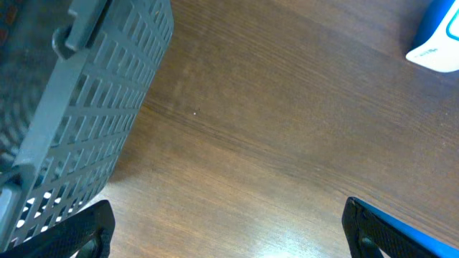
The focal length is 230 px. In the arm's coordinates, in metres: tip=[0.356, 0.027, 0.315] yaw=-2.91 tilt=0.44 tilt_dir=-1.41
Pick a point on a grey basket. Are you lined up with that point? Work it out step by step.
Grey basket: at (61, 150)
Where the gripper would land: (224, 146)
Error right in the picture ≈ -0.143 m
Error up in the picture ≈ 0.013 m
Picture right, in the arm's axes = (cos(yaw), sin(yaw)) = (cos(-2.91), sin(-2.91)) = (-0.973, -0.230)
Picture up, in the arm's axes = (-sin(yaw), cos(yaw)) = (0.230, -0.973)
Move = error right × picture right + error up × picture up = -0.143 × (-0.973, -0.230) + 0.013 × (0.230, -0.973) = (0.142, 0.020) m
Target = tip + move = (0.356, 0.027) + (0.142, 0.020) = (0.498, 0.047) m
Distance to move = √(0.142² + 0.020²) = 0.143 m
Lined up (within 0.02 m)? 0.143 ≥ 0.02, so no
